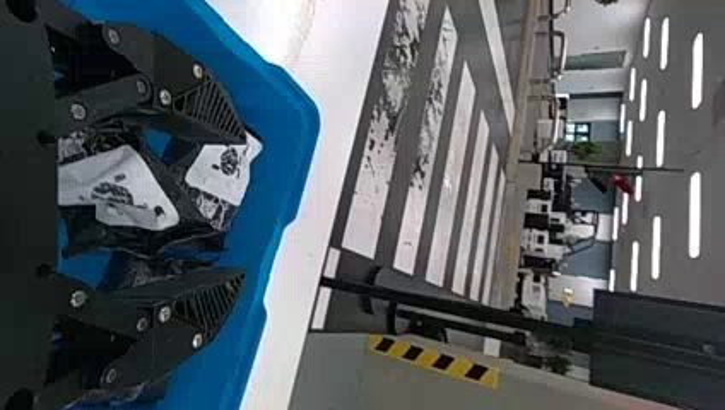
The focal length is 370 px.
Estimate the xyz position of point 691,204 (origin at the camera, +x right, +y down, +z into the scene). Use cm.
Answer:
(470.8, 1.2, 536.2)

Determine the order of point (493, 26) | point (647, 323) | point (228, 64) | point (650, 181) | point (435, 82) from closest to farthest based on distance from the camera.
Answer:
point (228, 64)
point (647, 323)
point (435, 82)
point (493, 26)
point (650, 181)

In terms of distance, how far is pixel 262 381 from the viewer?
1.459 ft

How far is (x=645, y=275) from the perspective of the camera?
7613mm

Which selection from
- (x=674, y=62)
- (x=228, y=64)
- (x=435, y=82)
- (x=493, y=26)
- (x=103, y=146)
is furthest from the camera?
(x=674, y=62)

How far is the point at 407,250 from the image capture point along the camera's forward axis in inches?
111.41

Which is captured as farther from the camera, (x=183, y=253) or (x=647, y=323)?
(x=647, y=323)

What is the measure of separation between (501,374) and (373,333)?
2.735 feet

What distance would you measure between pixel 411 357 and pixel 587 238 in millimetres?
10371

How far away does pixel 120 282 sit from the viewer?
259 millimetres

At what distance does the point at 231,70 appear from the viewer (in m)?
0.313

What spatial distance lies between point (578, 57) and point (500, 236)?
629.0 cm

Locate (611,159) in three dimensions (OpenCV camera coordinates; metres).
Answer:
(6.769, -1.217, 10.271)

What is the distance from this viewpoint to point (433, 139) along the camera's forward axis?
123.13 inches

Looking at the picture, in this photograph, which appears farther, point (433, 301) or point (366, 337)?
point (366, 337)

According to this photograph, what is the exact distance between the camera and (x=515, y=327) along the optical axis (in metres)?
1.356

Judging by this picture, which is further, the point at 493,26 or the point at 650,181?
the point at 650,181

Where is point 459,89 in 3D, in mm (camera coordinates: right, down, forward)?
(888, -1114, 3628)

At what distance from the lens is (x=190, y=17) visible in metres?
0.264

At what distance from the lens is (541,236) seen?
8830mm

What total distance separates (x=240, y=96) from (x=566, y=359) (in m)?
13.668

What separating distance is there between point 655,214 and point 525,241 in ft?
8.498

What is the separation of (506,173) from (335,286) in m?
5.612
